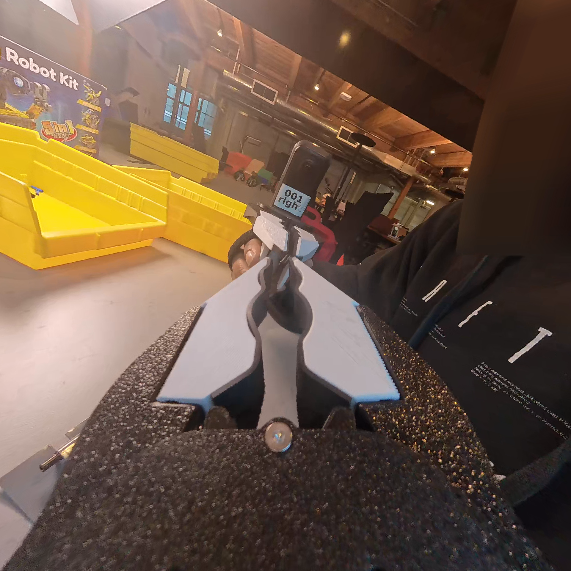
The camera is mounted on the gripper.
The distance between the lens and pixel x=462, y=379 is 0.199 metres.
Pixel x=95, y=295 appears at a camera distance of 0.286 metres.
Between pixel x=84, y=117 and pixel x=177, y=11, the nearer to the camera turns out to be pixel x=84, y=117.
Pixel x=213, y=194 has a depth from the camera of 0.645 metres.
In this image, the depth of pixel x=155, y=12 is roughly 3.894 metres.
